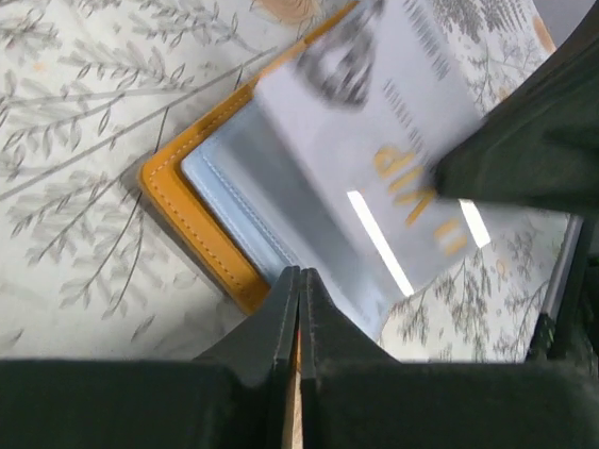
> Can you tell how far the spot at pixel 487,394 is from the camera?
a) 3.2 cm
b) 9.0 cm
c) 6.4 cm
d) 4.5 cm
a)
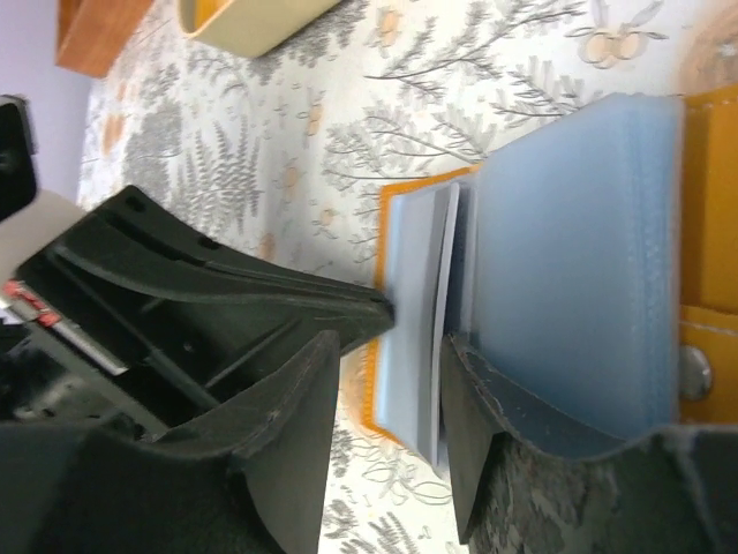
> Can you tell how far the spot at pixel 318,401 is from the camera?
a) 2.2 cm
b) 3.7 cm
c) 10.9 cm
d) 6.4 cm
c)
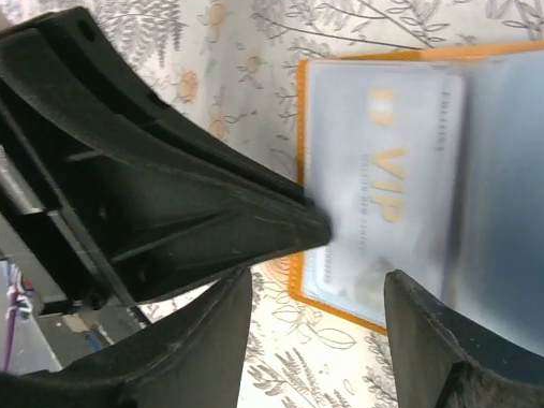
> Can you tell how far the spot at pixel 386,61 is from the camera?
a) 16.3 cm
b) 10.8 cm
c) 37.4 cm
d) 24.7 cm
a)
